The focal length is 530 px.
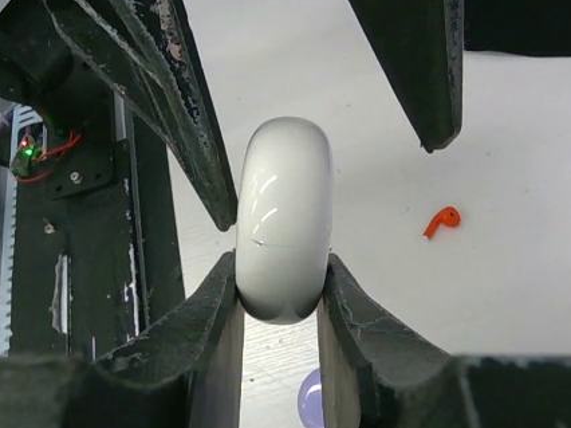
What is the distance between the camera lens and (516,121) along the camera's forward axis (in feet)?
1.405

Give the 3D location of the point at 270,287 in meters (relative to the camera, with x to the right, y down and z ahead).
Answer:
(-0.003, 0.015, 0.107)

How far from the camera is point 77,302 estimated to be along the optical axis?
0.441 m

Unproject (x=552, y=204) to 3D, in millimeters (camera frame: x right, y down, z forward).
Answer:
(202, -7, 392)

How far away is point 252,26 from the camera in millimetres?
544

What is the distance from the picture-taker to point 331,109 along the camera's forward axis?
1.558 ft

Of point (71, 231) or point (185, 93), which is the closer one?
point (185, 93)

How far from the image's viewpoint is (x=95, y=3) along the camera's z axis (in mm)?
118

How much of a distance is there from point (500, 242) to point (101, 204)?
1.125ft

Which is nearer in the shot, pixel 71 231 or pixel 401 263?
pixel 401 263

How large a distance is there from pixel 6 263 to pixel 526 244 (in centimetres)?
44.1

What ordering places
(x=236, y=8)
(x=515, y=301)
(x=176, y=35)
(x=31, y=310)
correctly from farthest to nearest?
1. (x=236, y=8)
2. (x=31, y=310)
3. (x=515, y=301)
4. (x=176, y=35)

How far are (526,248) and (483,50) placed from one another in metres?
0.191

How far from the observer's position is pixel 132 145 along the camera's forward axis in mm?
511

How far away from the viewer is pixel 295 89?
1.622 feet

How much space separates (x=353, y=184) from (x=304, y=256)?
33.7 centimetres

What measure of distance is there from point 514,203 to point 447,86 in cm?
30.1

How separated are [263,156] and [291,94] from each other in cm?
39.8

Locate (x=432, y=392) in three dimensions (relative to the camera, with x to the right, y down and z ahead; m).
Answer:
(0.012, 0.014, 0.042)

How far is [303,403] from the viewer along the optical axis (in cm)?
35.3

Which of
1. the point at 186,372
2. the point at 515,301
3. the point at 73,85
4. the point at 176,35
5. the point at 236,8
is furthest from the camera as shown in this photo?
the point at 236,8

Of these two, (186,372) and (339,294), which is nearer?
(186,372)

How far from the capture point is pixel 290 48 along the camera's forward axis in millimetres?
518
